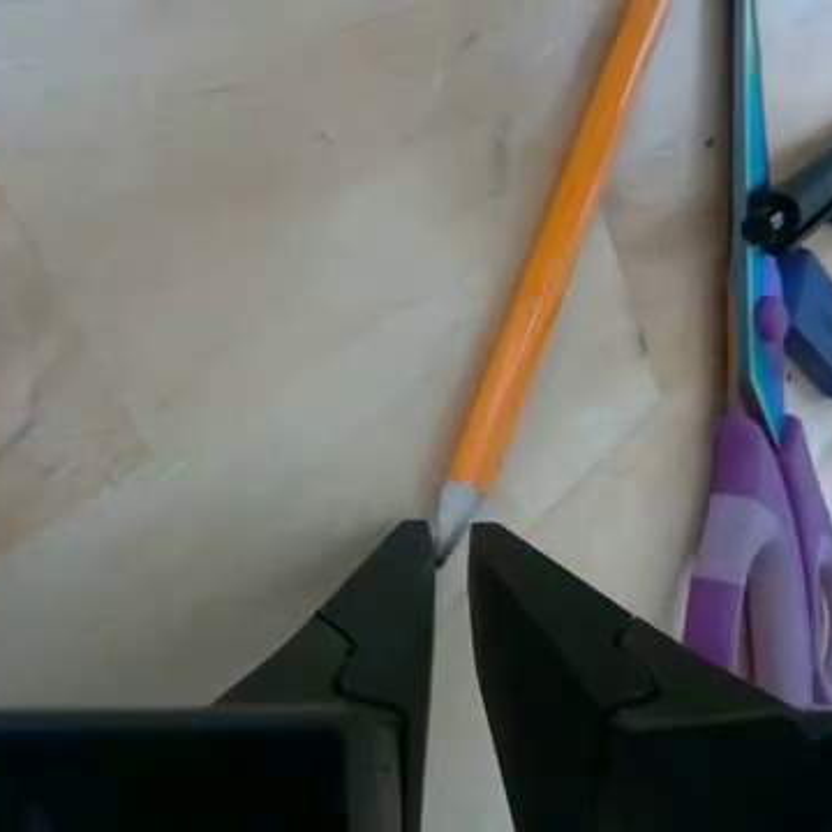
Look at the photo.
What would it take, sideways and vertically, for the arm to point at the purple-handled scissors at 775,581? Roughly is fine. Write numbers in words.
Right seven centimetres; down three centimetres
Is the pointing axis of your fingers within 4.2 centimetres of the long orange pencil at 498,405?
Yes
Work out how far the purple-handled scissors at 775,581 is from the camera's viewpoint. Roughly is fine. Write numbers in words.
Sixteen centimetres
